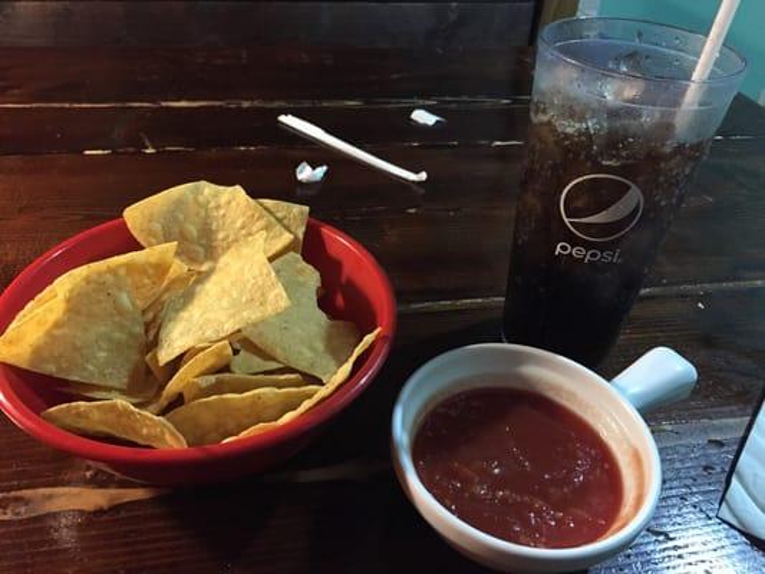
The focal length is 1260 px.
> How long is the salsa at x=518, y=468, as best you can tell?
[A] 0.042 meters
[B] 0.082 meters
[B] 0.082 meters
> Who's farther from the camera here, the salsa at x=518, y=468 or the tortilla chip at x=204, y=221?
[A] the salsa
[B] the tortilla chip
[B] the tortilla chip
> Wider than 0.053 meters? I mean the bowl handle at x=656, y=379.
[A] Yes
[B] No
[B] No
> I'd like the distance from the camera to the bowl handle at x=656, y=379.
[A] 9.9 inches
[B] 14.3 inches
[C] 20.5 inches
[C] 20.5 inches
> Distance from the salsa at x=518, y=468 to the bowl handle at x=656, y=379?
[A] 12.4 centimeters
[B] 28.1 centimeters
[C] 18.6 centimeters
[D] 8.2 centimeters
[D] 8.2 centimeters
